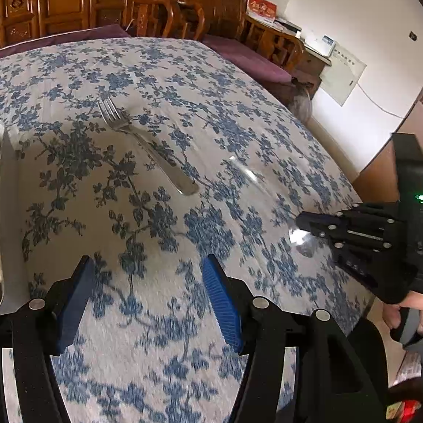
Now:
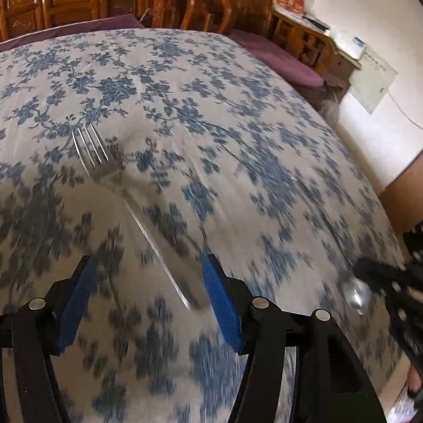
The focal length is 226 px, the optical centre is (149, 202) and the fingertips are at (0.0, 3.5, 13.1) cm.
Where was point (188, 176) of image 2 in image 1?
[172, 127]
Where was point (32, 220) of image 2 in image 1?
[72, 151]
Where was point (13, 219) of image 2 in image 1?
[58, 151]
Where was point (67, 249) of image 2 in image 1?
[99, 163]
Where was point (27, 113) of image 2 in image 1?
[56, 94]
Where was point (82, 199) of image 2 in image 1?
[105, 138]
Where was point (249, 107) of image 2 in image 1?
[214, 91]
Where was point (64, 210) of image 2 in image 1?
[94, 144]
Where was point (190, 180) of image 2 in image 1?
[173, 129]
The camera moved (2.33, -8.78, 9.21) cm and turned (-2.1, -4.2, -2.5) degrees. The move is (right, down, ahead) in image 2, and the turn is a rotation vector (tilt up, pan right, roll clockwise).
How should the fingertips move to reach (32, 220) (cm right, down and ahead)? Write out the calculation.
In image 1: (72, 151)
Lens distortion: too large to triangulate
Depth: about 16.0 cm
Right of the camera: about -9.2 cm
Down from the camera: about 1.4 cm
Offset = (right, down, depth) - fingertips = (-9.2, 1.4, 16.0) - (0.0, 3.5, 13.1) = (-9.2, -2.1, 2.9) cm
Would the fingertips close on that exact spot? no
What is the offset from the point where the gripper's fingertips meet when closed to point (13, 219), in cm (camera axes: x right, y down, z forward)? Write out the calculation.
In image 1: (58, 151)
Lens distortion: too large to triangulate
Depth: about 15.8 cm
Right of the camera: about -10.9 cm
Down from the camera: about 1.4 cm
Offset = (right, down, depth) - fingertips = (-10.9, 1.4, 15.8) - (0.0, 3.5, 13.1) = (-10.9, -2.1, 2.7) cm
Would the fingertips close on that exact spot? no
